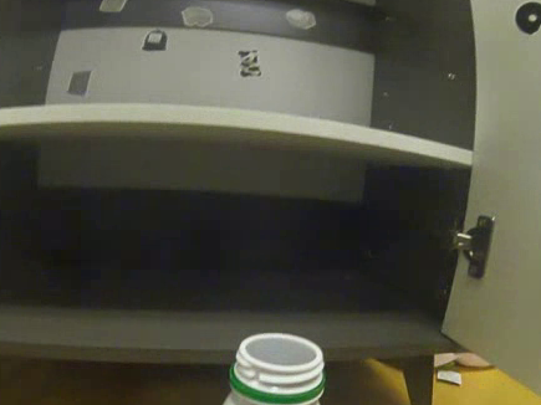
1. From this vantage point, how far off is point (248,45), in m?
0.568m
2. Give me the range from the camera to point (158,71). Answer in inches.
21.5in
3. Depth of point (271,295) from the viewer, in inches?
17.2in
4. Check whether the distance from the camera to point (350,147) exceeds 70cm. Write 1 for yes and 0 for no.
0
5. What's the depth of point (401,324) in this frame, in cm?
35.9cm
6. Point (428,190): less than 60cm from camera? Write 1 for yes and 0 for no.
1
